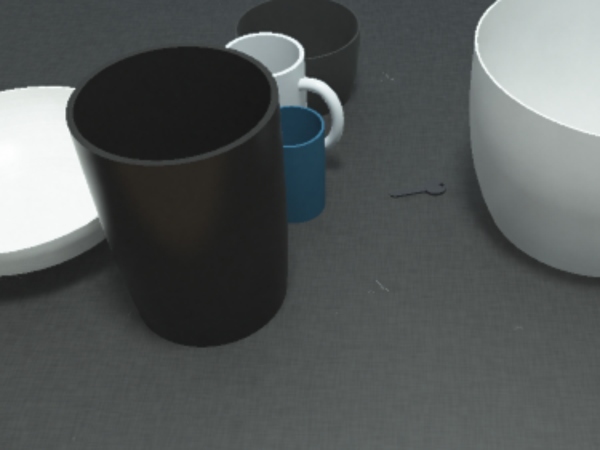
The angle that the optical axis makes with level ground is 43°.
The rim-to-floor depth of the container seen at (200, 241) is 166 mm.
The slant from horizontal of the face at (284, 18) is 87°.
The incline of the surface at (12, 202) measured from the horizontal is 0°.
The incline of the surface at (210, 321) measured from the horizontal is 86°.
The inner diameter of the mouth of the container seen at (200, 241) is 117 mm.
